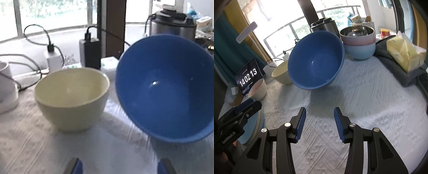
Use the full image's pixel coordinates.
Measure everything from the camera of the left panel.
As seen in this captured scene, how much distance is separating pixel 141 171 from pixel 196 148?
98 mm

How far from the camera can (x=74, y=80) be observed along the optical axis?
32.8cm

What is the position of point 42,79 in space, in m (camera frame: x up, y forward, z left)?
(0.014, 0.293, 0.108)

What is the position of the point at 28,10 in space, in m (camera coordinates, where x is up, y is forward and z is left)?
(0.819, 1.666, 0.811)

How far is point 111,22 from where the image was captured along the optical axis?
526 mm

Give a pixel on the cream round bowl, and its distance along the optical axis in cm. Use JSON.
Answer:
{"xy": [71, 97], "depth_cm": 32.9}

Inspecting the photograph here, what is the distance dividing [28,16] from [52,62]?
1.689 metres

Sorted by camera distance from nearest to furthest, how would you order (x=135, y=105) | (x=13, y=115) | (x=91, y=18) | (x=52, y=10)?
(x=135, y=105), (x=13, y=115), (x=52, y=10), (x=91, y=18)

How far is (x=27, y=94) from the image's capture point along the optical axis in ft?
1.236

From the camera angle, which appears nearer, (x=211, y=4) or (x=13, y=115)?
(x=13, y=115)

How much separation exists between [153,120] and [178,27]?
16.0 cm

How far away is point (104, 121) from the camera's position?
0.302 meters

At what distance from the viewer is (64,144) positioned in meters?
0.258

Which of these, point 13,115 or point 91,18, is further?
point 91,18

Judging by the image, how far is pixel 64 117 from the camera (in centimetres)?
24.1

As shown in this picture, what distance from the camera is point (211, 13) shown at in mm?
2185

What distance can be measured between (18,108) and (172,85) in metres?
0.291

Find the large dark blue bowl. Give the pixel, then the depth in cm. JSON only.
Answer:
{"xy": [171, 94], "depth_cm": 30.1}

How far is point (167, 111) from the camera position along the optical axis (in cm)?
29.0
